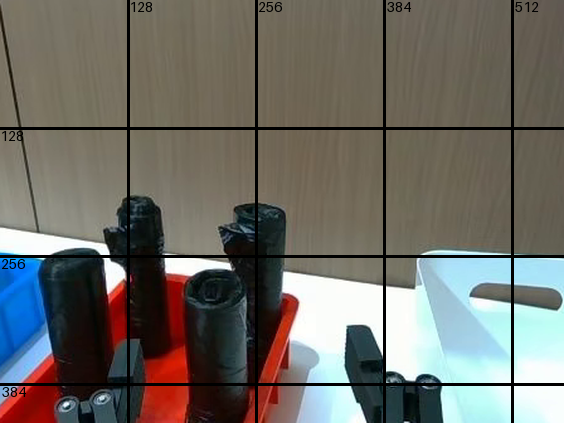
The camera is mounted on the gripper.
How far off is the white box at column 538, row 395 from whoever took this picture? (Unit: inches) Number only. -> 18.5
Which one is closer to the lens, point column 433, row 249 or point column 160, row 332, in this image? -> point column 160, row 332
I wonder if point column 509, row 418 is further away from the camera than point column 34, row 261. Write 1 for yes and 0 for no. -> 0
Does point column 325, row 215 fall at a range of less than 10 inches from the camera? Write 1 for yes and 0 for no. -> 0
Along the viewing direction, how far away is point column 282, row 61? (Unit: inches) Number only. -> 22.1
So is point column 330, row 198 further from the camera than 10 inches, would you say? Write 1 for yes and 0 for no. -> 1
